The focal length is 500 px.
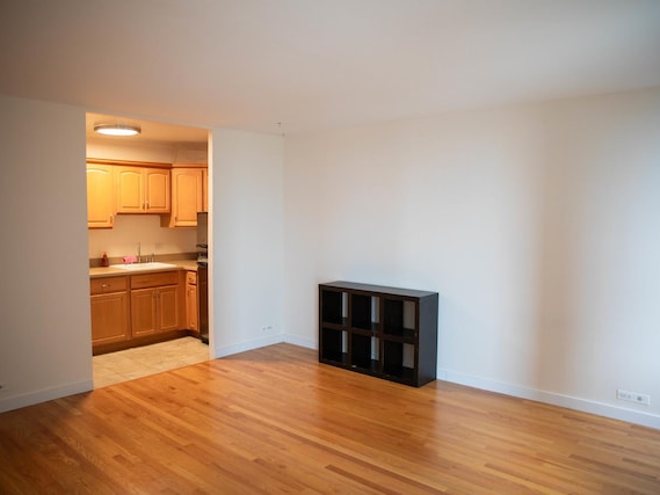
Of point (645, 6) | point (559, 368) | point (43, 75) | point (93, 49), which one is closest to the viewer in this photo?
point (645, 6)

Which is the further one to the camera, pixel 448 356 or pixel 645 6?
pixel 448 356

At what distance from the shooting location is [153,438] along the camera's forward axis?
3.49 m

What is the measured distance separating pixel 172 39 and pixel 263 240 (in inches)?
132

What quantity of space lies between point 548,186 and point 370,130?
6.20 ft

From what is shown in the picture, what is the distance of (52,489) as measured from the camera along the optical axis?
2855mm

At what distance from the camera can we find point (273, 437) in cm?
350

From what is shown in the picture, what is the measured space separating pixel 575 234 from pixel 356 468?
2457 millimetres

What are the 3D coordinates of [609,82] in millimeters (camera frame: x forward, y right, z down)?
(3413, 1939, -1142)

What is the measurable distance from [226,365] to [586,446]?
132 inches

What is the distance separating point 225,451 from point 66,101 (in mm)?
3009

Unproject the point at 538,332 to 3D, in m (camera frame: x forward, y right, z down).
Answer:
(4.11, 1.74, 0.71)

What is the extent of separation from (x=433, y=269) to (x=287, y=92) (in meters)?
2.15

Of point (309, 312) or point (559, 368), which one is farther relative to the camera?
point (309, 312)

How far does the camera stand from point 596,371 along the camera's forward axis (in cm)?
386

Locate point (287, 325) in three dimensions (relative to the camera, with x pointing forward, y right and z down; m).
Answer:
(6.06, -0.52, 0.95)

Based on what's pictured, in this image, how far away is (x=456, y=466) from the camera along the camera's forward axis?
307cm

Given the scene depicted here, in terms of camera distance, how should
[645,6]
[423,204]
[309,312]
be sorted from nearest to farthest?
1. [645,6]
2. [423,204]
3. [309,312]

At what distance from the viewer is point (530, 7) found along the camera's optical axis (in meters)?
2.19

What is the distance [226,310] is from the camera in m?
5.47

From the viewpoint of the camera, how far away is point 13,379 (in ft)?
13.0

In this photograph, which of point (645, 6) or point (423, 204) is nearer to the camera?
point (645, 6)

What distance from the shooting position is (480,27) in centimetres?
242
